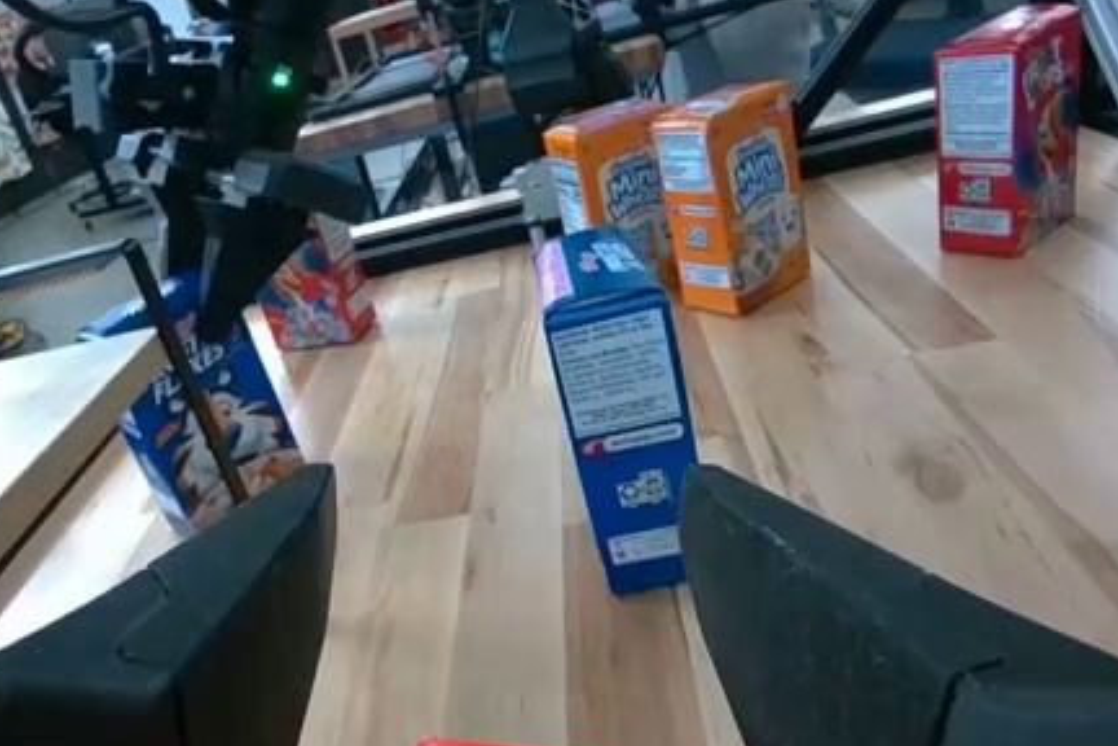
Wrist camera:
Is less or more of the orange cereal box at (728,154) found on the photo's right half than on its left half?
more
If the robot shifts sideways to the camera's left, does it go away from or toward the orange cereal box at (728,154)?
away from
